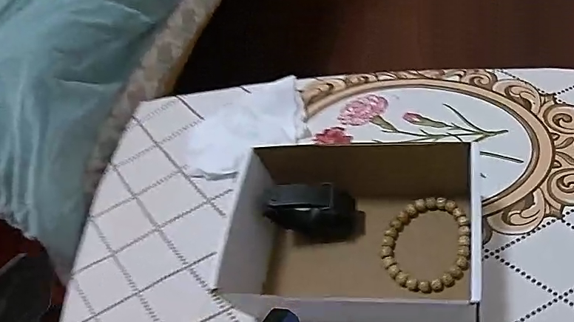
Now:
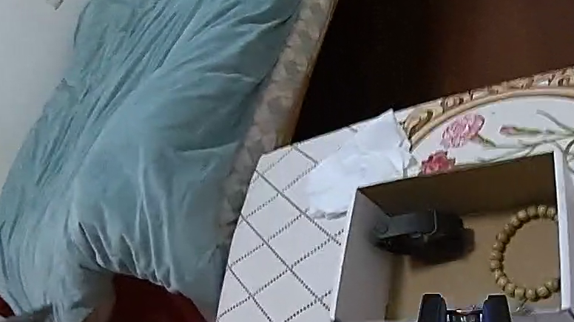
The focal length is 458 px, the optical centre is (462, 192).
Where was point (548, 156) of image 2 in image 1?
[462, 146]
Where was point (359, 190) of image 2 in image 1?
[254, 150]
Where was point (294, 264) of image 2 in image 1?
[164, 224]
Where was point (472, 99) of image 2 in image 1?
[378, 80]
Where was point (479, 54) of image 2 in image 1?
[368, 44]
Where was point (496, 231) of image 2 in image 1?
[390, 217]
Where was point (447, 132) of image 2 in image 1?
[347, 109]
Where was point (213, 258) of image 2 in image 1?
[77, 206]
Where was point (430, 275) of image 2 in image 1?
[315, 253]
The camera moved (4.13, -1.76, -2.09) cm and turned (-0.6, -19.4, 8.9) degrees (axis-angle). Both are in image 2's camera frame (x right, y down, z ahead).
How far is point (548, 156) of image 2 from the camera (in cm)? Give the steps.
Same point in image 1: (462, 146)
Lens distortion: small
Without the rotation = (462, 146) rotated by (0.6, 19.4, -8.9) degrees = (614, 126)
Parallax in x = 614 - 548 = 66 px
Pixels from centre = 614 - 462 = 152 px
Depth = (focal length · move right - pixels from centre · move ahead) / parallax = (458 · 4.13 - 152 · (-2.09)) / 66 = (1891.54 - (-317.68)) / 66 = 2209.22 / 66 = 33.5 cm
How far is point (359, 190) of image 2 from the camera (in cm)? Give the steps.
Same point in image 1: (254, 150)
Lens distortion: too large to triangulate
Estimated depth ≈ 38.8 cm
